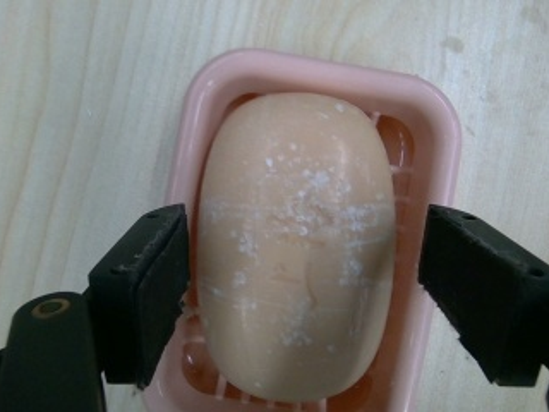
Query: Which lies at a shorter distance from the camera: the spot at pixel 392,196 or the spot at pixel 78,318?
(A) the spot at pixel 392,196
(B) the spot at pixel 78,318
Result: B
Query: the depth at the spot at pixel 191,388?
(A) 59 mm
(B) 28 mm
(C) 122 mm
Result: C
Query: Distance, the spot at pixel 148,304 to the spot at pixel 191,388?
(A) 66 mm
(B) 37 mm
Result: A
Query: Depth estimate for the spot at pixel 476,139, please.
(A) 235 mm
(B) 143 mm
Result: B
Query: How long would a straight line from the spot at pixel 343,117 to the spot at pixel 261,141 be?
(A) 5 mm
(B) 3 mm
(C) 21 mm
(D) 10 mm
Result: C
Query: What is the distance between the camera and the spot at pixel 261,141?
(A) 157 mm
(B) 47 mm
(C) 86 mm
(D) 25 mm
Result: C
